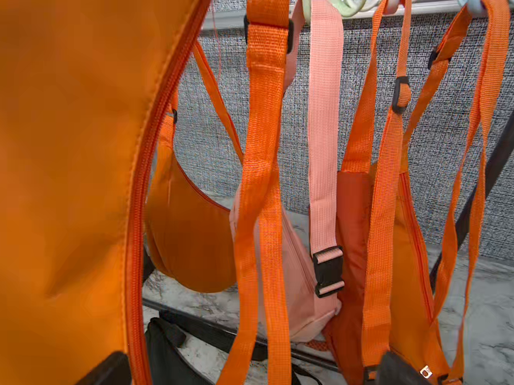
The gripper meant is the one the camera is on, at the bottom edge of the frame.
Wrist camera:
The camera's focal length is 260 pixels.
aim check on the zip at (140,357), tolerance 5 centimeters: no
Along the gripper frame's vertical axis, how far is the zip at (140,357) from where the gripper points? 2.7 centimeters down
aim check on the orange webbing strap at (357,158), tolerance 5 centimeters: no
